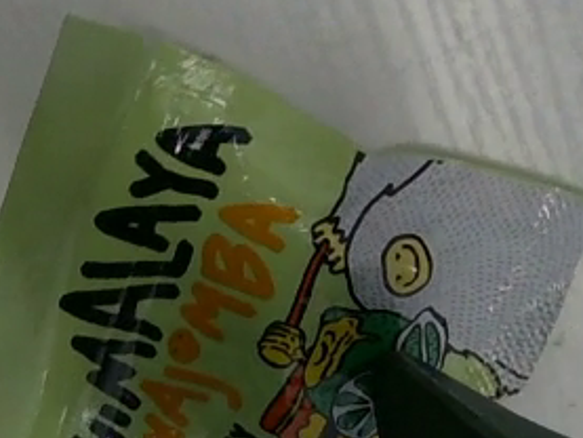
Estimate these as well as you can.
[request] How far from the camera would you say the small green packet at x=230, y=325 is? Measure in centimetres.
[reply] 15
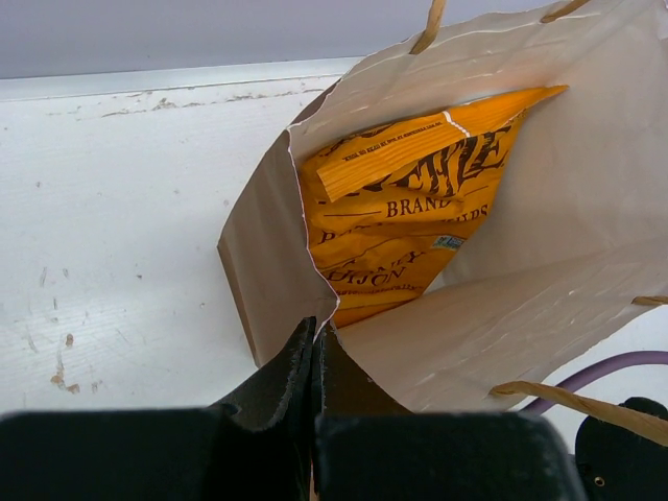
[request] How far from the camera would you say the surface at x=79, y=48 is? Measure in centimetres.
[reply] 34
